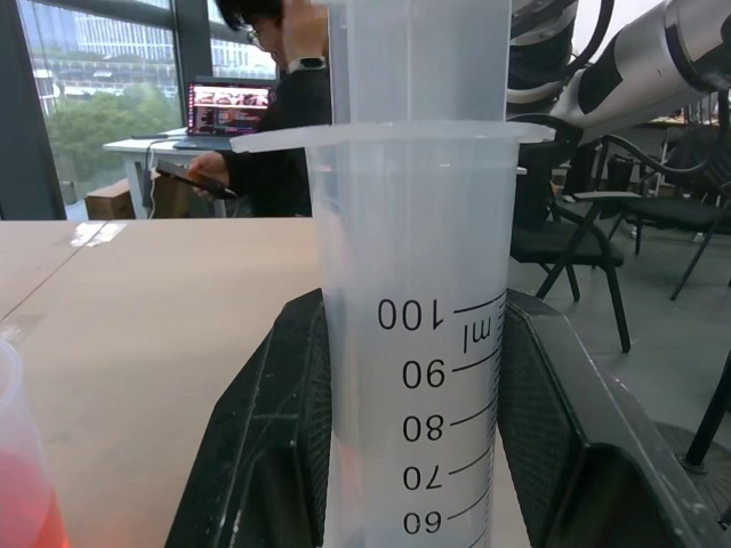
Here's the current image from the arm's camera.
- Can you tell how far point x=553, y=377 is from the camera?
- 6.6 cm
- Please compute the straight-line distance between point x=366, y=45 and point x=553, y=377.
- 6.0 cm
- Estimate how far from the lens point x=366, y=45 is.
- 7.2 cm
- Depth of point x=456, y=24 from the viewer?
- 7.1 cm
- Between point x=354, y=343 and point x=520, y=317, what's the distance?
- 3.0 cm
- How far back from the lens is point x=354, y=343?
- 8.0 cm
- Give the depth of point x=520, y=317 relative to the camera.
- 8.1 cm
- Would you say point x=447, y=217 sits under 20 cm away from the camera?
- Yep
